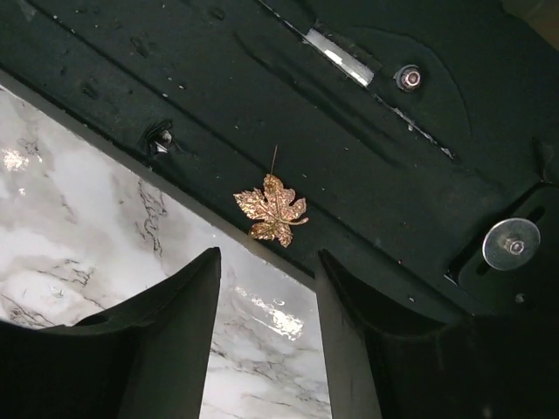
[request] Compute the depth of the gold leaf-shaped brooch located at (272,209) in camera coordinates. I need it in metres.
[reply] I'd say 0.182 metres.
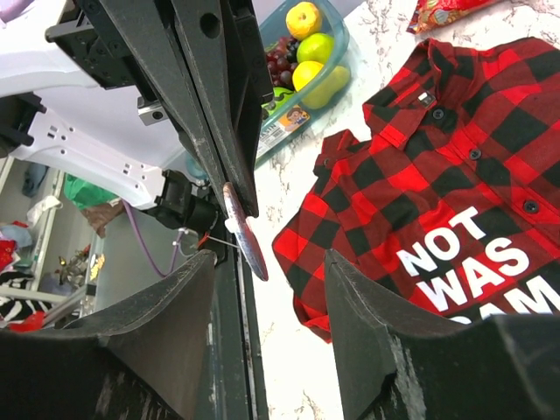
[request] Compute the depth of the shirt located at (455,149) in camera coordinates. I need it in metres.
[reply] I'd say 0.394 metres.
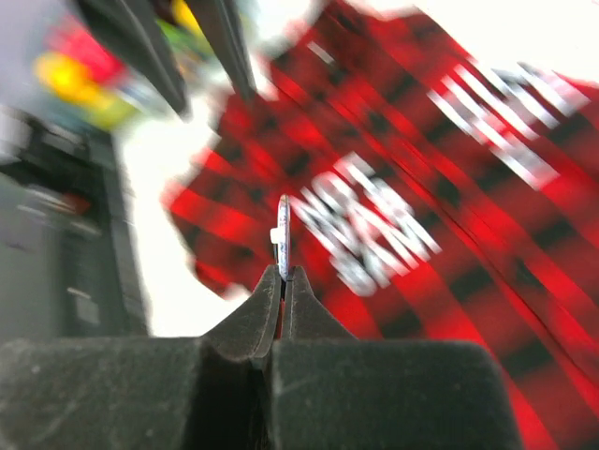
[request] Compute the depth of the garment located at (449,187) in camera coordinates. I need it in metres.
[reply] I'd say 0.372 metres.
